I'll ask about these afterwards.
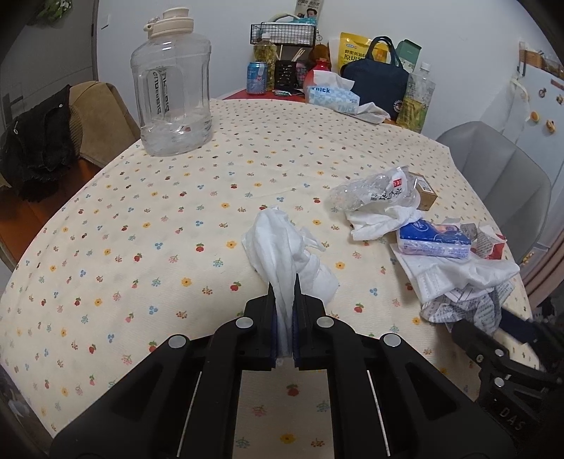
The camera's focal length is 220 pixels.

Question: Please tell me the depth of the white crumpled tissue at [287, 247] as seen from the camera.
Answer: From the viewpoint of this photo, the white crumpled tissue at [287, 247] is 0.111m away.

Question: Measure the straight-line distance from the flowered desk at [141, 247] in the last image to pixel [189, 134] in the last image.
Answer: The flowered desk at [141, 247] in the last image and pixel [189, 134] in the last image are 0.191m apart.

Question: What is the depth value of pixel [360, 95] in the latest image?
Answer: Seen from the camera, pixel [360, 95] in the latest image lies at a depth of 0.548m.

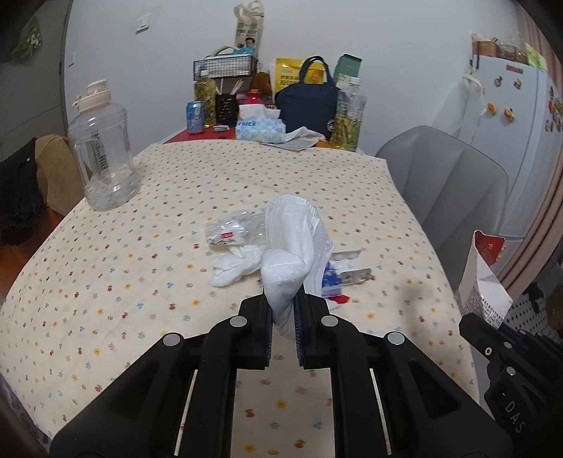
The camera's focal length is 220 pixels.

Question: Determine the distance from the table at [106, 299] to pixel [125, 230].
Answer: The Euclidean distance from the table at [106, 299] to pixel [125, 230] measures 0.120m.

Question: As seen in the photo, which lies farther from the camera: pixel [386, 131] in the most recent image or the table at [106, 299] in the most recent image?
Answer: Comparing the table at [106, 299] in the most recent image and pixel [386, 131] in the most recent image, the more distant object is pixel [386, 131] in the most recent image.

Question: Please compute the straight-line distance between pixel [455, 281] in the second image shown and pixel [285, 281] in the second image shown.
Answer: The distance of pixel [455, 281] in the second image shown from pixel [285, 281] in the second image shown is about 0.561m.

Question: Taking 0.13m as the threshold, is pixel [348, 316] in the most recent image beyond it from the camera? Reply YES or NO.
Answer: YES

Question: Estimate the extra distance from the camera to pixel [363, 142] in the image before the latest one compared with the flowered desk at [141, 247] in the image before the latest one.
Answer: The front-to-back separation from the flowered desk at [141, 247] in the image before the latest one back to pixel [363, 142] in the image before the latest one is 0.207m.

